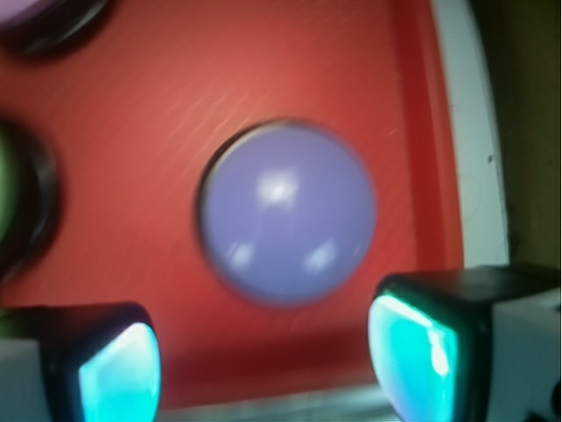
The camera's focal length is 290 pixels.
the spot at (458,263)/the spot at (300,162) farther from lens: spot at (458,263)
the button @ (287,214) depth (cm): 11.5
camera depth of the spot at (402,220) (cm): 15.5
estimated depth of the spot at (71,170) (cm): 14.2
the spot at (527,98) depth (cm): 14.4
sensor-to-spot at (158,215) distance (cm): 14.6
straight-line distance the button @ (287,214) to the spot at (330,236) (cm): 2.0
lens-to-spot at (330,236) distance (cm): 11.7
